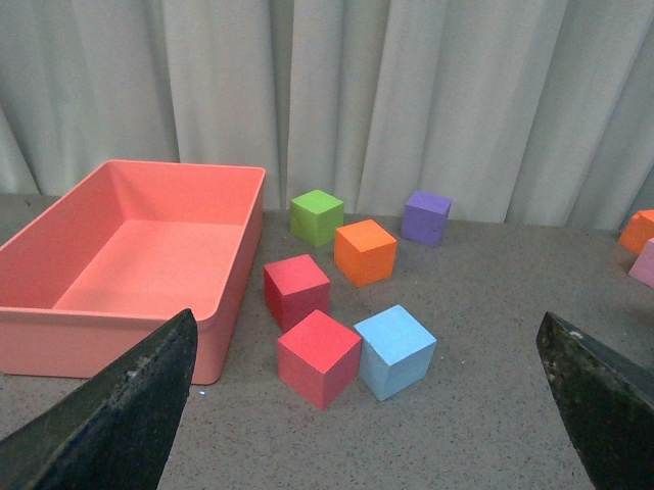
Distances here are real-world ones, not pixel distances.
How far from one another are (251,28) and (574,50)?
466mm

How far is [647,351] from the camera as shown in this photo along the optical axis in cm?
48.7

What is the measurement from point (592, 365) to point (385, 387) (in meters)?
0.335

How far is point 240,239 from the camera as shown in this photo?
0.457 meters

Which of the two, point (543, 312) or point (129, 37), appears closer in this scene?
point (543, 312)

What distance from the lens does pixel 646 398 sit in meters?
0.070

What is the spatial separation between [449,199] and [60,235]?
555 mm

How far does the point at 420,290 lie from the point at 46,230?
18.75 inches

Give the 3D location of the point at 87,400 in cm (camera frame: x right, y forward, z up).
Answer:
(-4.0, 6.8, -2.5)

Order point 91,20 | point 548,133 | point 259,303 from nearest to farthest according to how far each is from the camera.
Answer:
point 259,303 < point 91,20 < point 548,133

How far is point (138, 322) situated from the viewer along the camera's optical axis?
34.8 cm

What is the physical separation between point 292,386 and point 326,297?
0.112m

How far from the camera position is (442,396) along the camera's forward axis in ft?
1.375

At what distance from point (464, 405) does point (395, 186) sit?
40.0 centimetres

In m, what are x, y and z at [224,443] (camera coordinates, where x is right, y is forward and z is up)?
(-0.092, 0.364, -0.173)

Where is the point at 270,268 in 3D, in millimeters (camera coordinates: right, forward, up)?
(-66, 484, -21)

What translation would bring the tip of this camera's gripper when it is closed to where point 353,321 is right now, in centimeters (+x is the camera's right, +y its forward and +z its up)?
(2.3, 40.4, -6.8)

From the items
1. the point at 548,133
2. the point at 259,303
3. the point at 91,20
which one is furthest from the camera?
the point at 548,133

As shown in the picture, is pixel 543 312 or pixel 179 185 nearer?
pixel 543 312

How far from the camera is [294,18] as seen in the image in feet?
1.809

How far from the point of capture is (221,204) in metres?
0.660

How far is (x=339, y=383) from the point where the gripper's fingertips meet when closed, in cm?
32.1

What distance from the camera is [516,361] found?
46.3 cm

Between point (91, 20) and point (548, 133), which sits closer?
point (91, 20)

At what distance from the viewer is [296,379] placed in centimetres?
40.1

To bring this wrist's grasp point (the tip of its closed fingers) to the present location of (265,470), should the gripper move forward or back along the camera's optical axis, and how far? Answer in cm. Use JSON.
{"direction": "forward", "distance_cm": 24.5}

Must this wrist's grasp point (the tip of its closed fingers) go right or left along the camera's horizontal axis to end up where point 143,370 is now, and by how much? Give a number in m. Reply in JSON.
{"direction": "left", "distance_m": 0.044}
